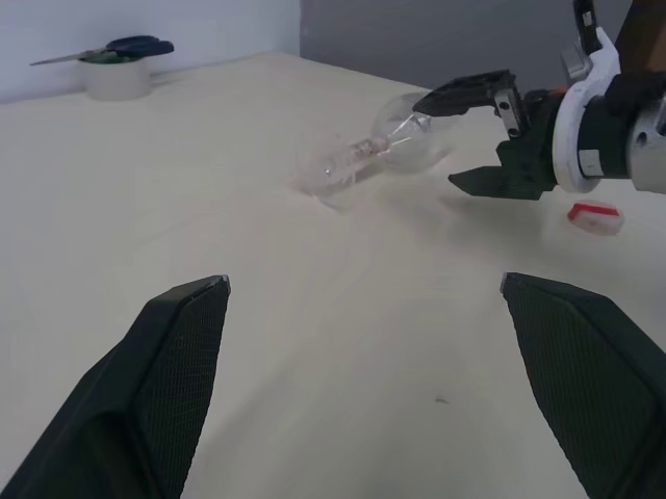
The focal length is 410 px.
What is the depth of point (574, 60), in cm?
25.6
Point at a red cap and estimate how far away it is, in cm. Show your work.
Position in the image: (593, 215)
Opposite edges: (591, 233), (599, 203)
Size in pixels = sqrt((599 - 591)^2 + (233 - 203)^2) = 31 px
Real size: about 2.6 cm
Depth = focal length * real size / size in pixels = 410 * 2.6 / 31 = 34.4 cm
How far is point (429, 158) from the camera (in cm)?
41.6
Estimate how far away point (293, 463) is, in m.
0.18
